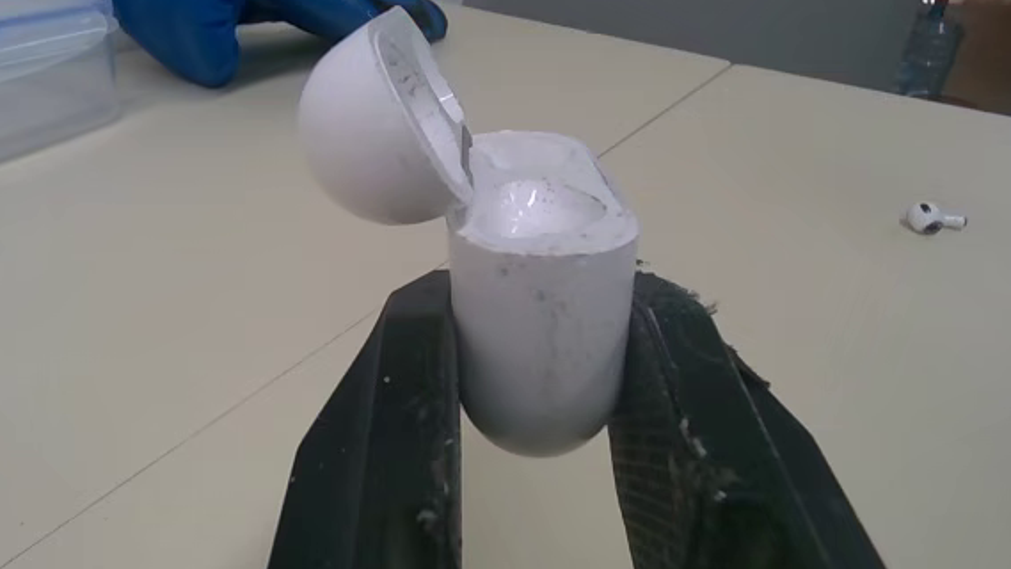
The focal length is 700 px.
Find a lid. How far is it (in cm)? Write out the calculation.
Position in the image: (384, 136)
Endpoints: (339, 45), (426, 219)
Size in the image = √((426 - 339)² + (219 - 45)²) = 195 px
Physical size ≈ 2.1 cm
Distance = focal length · physical size / size in the image = 700 · 2.1 / 195 = 7.5 cm
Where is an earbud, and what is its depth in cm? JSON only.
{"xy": [928, 219], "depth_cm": 38.1}
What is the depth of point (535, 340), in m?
0.072
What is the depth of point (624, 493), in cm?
7.8
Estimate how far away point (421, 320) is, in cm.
7.6
